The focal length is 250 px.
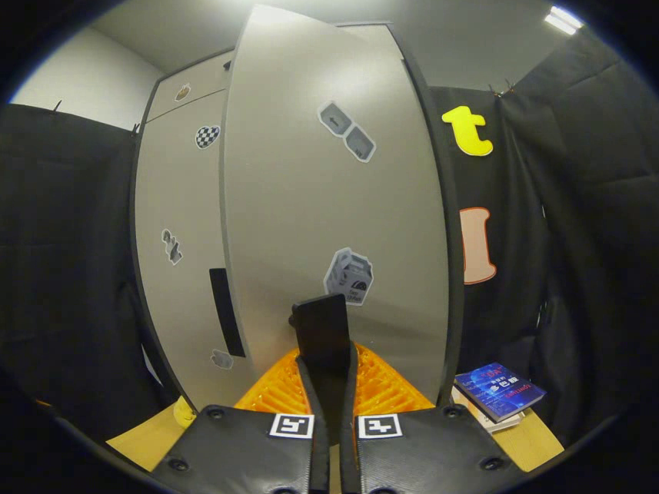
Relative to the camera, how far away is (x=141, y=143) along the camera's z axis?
0.376 metres

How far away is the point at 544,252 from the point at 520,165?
42.6 centimetres

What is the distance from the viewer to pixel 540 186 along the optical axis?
2.255 feet

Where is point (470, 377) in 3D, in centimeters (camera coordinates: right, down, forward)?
(43.3, 46.2, 57.1)

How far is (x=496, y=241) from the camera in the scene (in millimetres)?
825

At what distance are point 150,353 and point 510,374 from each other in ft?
5.010

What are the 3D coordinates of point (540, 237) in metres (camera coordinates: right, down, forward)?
(0.843, -0.037, 0.719)

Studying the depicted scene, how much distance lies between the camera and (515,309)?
778mm

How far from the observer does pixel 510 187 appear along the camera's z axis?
0.814 m

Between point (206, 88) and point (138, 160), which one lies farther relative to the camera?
point (138, 160)

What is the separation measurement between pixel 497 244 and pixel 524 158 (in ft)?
1.493

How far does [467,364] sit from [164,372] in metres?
1.478

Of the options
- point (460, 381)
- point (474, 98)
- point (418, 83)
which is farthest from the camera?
point (474, 98)

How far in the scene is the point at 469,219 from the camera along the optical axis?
0.825m

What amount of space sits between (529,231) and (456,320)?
2.686 ft

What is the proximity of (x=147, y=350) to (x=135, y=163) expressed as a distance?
42.60 inches

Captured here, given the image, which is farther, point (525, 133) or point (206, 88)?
point (525, 133)

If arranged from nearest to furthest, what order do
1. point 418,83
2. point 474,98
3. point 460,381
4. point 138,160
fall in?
point 418,83 < point 138,160 < point 460,381 < point 474,98

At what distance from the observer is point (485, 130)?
0.815 meters

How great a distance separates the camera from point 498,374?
52.8cm

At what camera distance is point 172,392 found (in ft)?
3.030

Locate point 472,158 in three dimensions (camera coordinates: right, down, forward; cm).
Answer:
(57.9, -40.5, 82.2)

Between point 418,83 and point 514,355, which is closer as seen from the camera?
point 418,83
